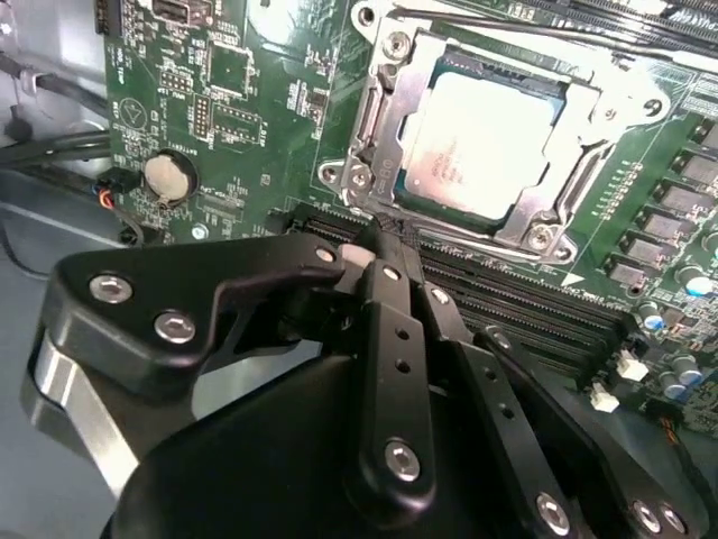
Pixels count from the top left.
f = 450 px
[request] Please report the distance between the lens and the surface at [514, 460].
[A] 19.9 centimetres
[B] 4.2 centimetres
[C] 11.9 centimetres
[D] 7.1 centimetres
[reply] [D] 7.1 centimetres
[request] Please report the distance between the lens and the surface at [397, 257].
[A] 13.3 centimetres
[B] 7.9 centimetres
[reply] [A] 13.3 centimetres
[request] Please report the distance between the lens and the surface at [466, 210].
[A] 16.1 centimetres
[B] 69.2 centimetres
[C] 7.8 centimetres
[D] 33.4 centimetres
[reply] [A] 16.1 centimetres
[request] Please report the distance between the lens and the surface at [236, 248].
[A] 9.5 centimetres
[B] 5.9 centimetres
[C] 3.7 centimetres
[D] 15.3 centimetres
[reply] [A] 9.5 centimetres
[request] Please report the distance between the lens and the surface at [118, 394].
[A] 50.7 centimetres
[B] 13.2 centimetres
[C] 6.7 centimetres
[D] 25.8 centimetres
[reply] [C] 6.7 centimetres
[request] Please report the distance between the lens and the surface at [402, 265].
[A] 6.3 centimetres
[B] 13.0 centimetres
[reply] [B] 13.0 centimetres
